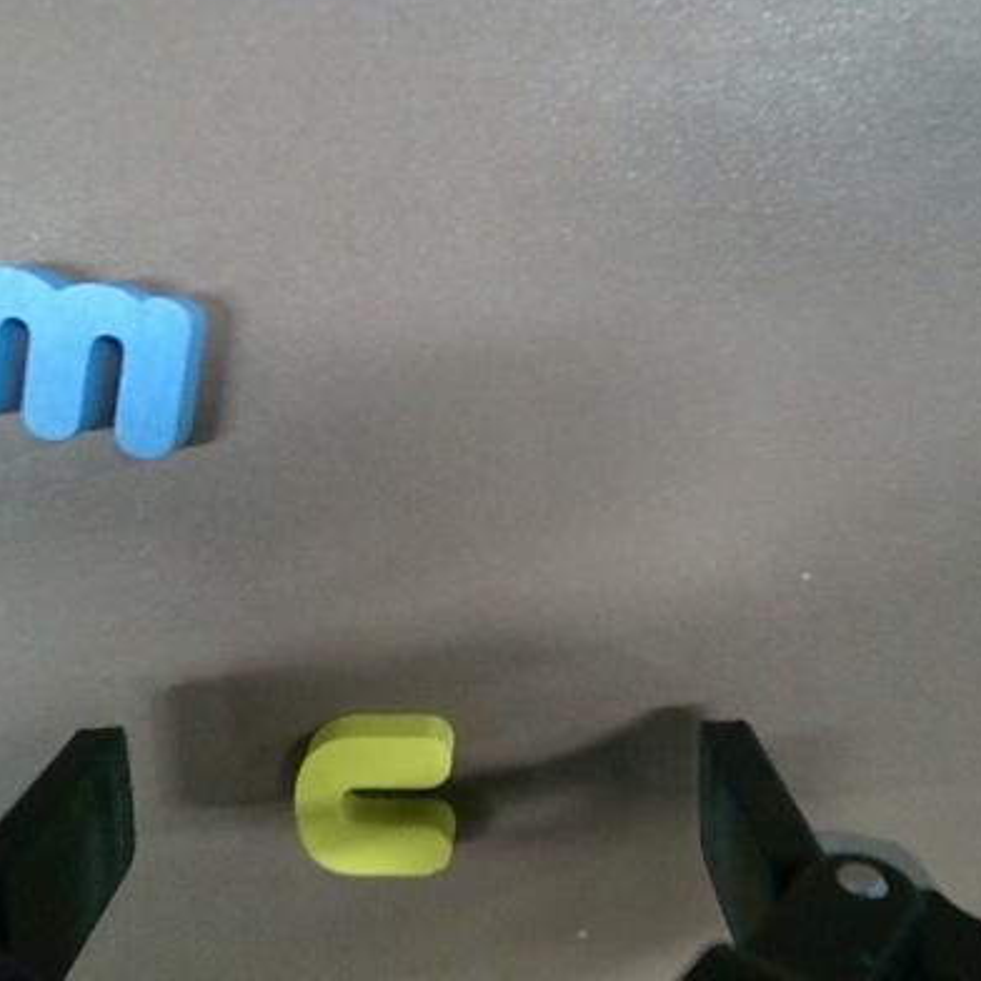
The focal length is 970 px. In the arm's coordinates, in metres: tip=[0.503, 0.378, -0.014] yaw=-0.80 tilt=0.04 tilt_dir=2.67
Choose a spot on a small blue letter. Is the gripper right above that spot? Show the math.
Small blue letter: pixel (1, 304)
Spot straight below the gripper: (417, 736)
Gap right in the image ~ -0.057 m
Gap up in the image ~ 0.075 m
Image right, in the arm's axes = (cos(yaw), sin(yaw)) = (cos(-0.80), sin(-0.80)) = (0.697, -0.717)
Image up, in the arm's axes = (-sin(yaw), cos(yaw)) = (0.717, 0.697)
Move = gap right * image right + gap up * image up = -0.057 * (0.697, -0.717) + 0.075 * (0.717, 0.697) = (0.014, 0.093) m
Goal = tip + move = (0.503, 0.378) + (0.014, 0.093) = (0.517, 0.471) m
Distance to move = sqrt(0.014**2 + 0.093**2) = 0.094 m
Lined up (within 0.02 m)? 0.094 >= 0.02, so no
